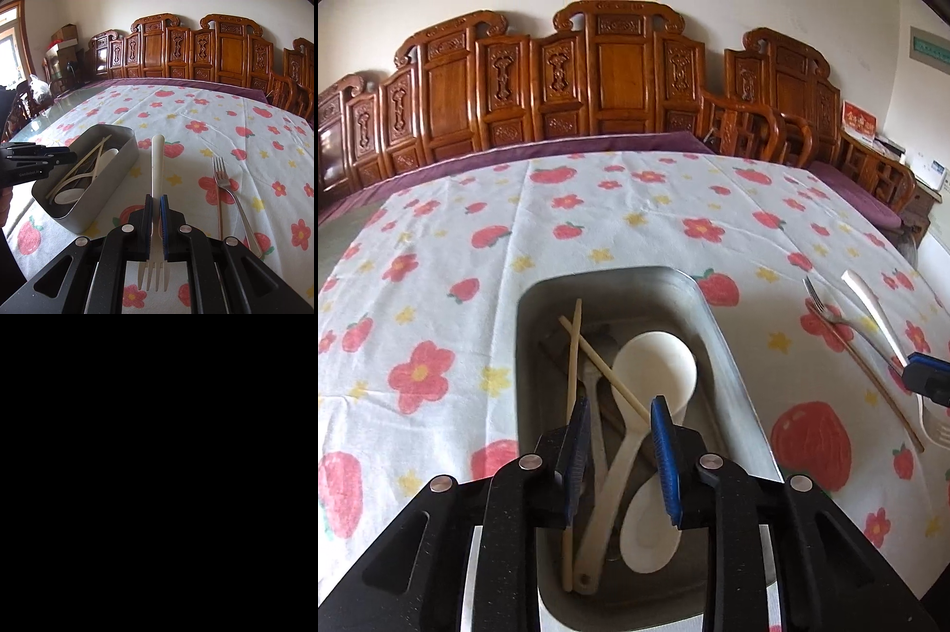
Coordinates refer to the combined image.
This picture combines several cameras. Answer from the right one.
- measured distance the white strawberry-and-flower tablecloth at (428, 273) to pixel (456, 288) (centimetres): 6
- real distance pixel (396, 158) to pixel (525, 504) (centimetres): 148
- additional distance pixel (396, 158) beyond the white strawberry-and-flower tablecloth at (428, 273) (centimetres): 57
- less depth (pixel (483, 217) vs pixel (768, 484)): pixel (768, 484)
